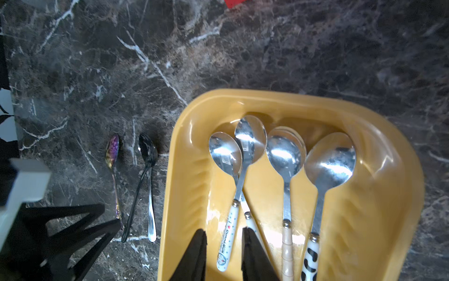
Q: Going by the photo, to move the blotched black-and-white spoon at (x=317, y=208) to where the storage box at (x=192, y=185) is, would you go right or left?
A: Left.
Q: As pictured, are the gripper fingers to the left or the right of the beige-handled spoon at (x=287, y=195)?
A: Left.
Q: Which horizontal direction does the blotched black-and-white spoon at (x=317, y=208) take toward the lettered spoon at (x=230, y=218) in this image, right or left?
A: Left.
